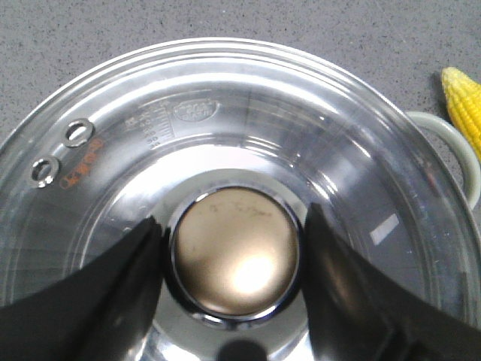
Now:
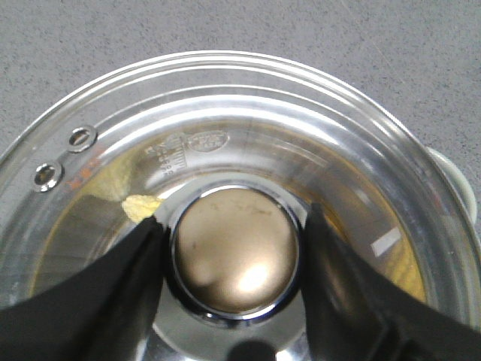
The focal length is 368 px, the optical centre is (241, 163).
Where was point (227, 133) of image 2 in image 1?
[216, 101]
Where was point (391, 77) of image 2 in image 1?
[391, 35]
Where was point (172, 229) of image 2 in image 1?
moved
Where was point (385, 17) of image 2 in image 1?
out of view
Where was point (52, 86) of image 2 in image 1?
[25, 49]
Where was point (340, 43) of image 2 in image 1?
out of view
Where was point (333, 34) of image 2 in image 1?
out of view
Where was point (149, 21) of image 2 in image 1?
out of view
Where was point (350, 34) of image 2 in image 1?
out of view
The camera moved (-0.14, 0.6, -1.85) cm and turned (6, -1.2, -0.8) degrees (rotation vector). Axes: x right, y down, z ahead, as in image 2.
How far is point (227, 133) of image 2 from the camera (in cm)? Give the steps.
In image 1: (216, 101)
Lens distortion: small
With the camera's turn undone = (216, 101) rotated by (-6, 1.2, 0.8) degrees = (225, 140)
Shift in y = 140 - 133 = 7 px, too small to triangulate
Depth: about 19.8 cm
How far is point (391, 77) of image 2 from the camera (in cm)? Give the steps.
In image 1: (391, 35)
Lens distortion: small
With the camera's turn undone = (391, 35) rotated by (-6, 1.2, 0.8) degrees = (397, 78)
Shift in x = 397 - 391 = 6 px, too small to triangulate
Depth: about 41.6 cm
